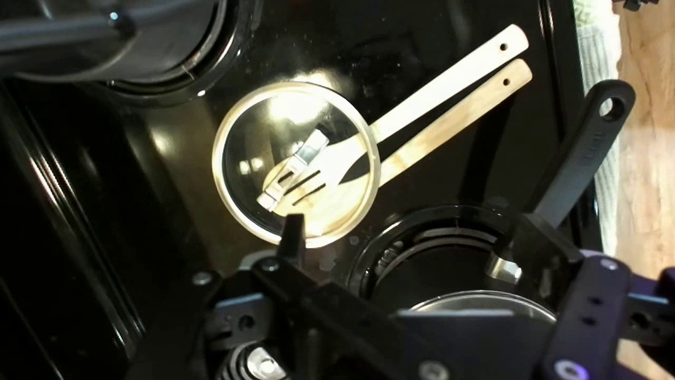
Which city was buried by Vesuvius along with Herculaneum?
Pompeii was buried by the eruption of Vesuvius in AD 79.
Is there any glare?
Yes, bright light reflects off the shiny surfaces.
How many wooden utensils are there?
Two
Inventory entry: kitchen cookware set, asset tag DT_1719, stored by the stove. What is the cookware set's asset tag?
DT_1719
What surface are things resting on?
A glossy black stovetop
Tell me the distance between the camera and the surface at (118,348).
It's roughly 46.8 centimetres from the lens.
